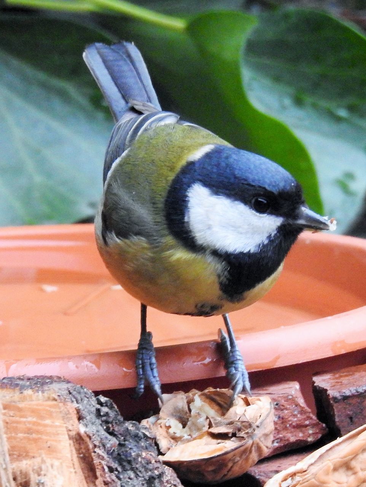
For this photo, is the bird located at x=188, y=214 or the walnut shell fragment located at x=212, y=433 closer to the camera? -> The walnut shell fragment.
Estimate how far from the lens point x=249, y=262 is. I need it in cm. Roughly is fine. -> Roughly 30 centimeters.
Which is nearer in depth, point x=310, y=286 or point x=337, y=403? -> Point x=337, y=403.
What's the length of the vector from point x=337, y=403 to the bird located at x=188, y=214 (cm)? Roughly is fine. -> Roughly 8 centimeters.
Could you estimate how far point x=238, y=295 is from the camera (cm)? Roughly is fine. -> Roughly 31 centimeters.
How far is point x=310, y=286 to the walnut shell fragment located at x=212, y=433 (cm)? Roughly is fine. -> Roughly 15 centimeters.
